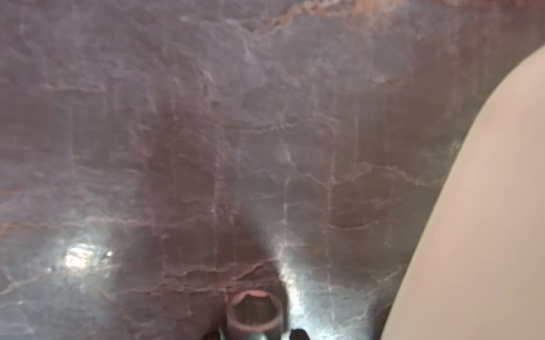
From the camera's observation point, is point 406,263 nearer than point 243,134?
No

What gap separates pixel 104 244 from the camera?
7.7cm

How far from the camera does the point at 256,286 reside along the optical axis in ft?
0.303

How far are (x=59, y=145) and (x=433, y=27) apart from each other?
0.349ft

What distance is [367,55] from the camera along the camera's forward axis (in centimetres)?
8.4

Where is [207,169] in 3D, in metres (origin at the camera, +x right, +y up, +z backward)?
(-0.018, 0.000, -0.080)

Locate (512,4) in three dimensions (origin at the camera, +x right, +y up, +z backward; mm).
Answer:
(71, 46, -92)

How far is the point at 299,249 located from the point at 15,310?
0.276 feet

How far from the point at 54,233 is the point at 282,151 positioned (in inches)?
2.59

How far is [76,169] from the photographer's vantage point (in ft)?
0.233

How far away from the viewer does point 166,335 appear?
0.088 m

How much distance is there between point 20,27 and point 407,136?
106mm

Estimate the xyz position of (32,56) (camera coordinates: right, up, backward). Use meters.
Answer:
(-0.056, 0.025, -0.064)

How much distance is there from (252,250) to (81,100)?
60 mm

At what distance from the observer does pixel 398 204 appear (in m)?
0.098

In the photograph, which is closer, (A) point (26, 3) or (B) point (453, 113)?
(A) point (26, 3)

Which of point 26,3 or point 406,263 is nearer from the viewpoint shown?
point 26,3

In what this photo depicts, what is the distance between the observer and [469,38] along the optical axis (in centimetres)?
9.1

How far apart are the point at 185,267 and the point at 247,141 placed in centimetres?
4.0

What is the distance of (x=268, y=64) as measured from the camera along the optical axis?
78mm

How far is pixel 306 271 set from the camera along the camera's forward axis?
0.314 feet
